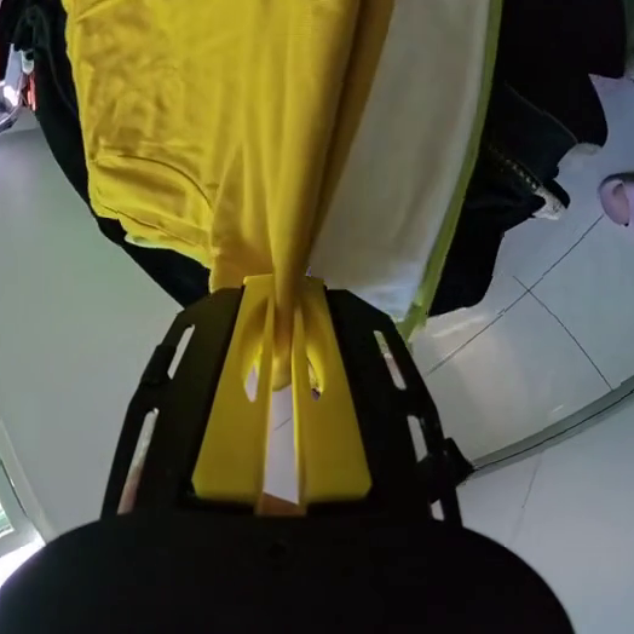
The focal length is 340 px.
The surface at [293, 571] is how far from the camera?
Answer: 47 mm.
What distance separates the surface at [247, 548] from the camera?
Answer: 49 mm.
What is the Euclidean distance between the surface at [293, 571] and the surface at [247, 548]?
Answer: 8 mm.
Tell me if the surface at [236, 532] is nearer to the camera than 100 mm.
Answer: Yes.
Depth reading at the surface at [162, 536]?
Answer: 48 mm.
